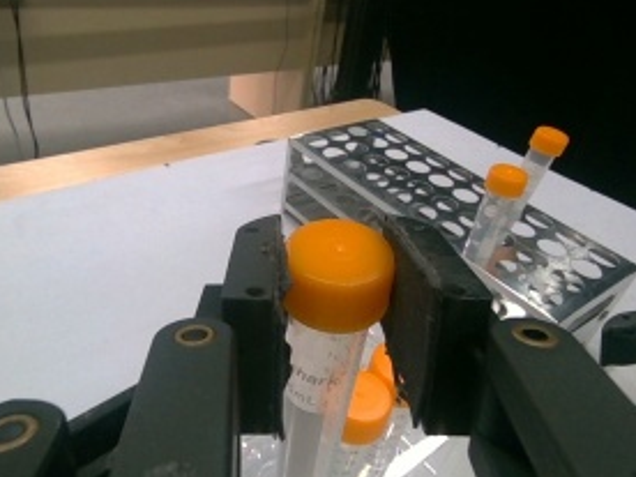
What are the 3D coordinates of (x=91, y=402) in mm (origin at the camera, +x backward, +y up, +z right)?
(-267, -91, -126)

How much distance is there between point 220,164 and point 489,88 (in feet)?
3.485

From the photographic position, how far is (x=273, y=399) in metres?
0.082

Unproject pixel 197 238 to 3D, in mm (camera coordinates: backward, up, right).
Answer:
(-404, 0, -99)

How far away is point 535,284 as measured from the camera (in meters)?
0.294

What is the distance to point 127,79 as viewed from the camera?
5.214 ft

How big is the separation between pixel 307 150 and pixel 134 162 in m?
0.228

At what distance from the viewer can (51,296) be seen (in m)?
0.326

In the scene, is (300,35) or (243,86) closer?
(300,35)

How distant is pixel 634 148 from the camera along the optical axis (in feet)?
3.612

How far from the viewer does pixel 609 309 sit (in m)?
0.337

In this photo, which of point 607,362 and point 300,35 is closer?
point 607,362

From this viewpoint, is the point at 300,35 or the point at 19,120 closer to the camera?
the point at 19,120

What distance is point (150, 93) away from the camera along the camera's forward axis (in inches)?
96.28

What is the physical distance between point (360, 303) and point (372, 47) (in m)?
1.633

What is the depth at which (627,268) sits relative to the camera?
32.3 centimetres

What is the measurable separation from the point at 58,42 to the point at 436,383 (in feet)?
5.424
